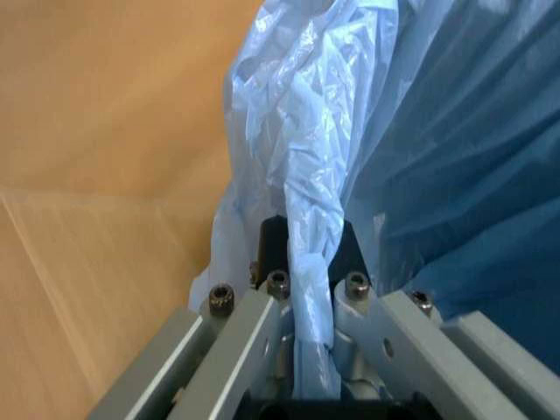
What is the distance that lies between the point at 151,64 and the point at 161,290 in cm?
35.3

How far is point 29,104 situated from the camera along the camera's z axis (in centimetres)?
48.5

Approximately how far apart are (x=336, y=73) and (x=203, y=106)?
44.6 cm

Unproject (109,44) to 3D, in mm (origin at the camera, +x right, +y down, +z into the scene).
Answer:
(-340, -251, 564)

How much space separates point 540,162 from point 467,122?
4.3 cm

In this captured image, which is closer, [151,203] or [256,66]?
[256,66]

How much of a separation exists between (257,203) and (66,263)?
37.8 cm

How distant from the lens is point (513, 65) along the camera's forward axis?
0.509 ft

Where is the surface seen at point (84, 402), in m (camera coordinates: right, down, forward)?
(-0.222, 0.162, 0.320)

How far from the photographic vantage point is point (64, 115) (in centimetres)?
48.2

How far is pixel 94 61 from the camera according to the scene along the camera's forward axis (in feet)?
1.78

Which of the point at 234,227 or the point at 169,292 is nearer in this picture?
the point at 234,227

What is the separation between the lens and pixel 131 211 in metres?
0.42

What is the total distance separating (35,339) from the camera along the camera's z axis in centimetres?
34.0

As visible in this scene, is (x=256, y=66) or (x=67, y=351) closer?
(x=256, y=66)

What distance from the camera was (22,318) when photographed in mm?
348

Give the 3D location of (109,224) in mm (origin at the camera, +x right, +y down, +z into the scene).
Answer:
(-246, 14, 409)

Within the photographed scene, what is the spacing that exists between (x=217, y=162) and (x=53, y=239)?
0.24 meters

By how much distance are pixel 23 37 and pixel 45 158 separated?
0.26 metres

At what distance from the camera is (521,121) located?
16.5cm

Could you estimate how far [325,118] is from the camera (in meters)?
0.11

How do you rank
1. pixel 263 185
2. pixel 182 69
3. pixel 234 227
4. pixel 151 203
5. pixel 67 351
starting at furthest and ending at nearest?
pixel 182 69
pixel 151 203
pixel 67 351
pixel 234 227
pixel 263 185

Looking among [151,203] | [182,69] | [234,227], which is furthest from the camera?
[182,69]
